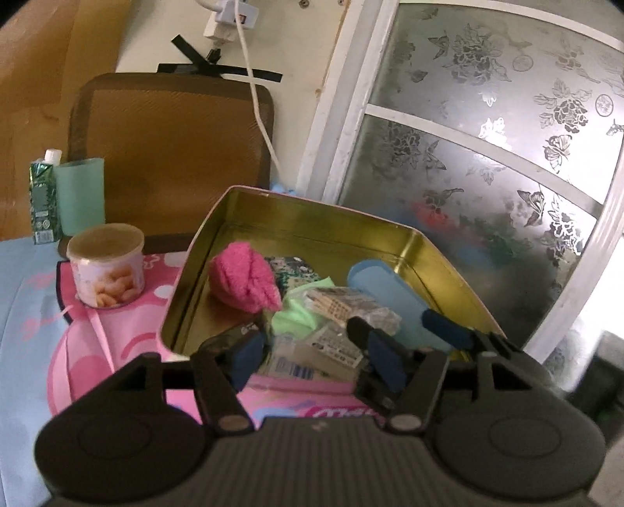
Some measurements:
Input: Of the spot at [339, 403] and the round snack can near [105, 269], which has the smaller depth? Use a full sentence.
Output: Between the spot at [339, 403] and the round snack can near [105, 269], the one more in the foreground is the spot at [339, 403].
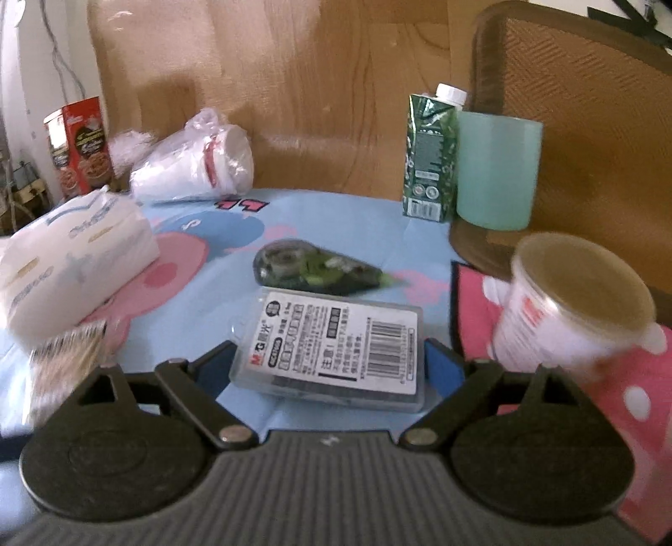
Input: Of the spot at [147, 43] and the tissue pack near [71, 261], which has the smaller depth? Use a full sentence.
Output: Between the spot at [147, 43] and the tissue pack near [71, 261], the one more in the foreground is the tissue pack near [71, 261].
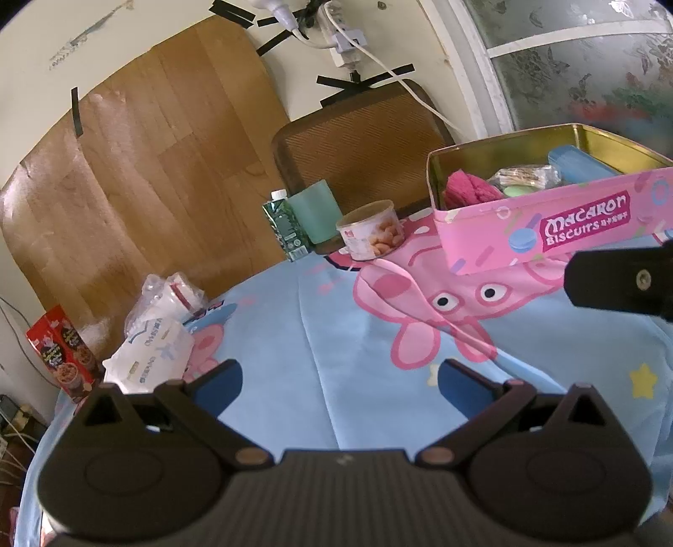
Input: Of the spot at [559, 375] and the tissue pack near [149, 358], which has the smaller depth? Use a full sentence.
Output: Between the spot at [559, 375] and the tissue pack near [149, 358], the one more in the foreground is the spot at [559, 375].
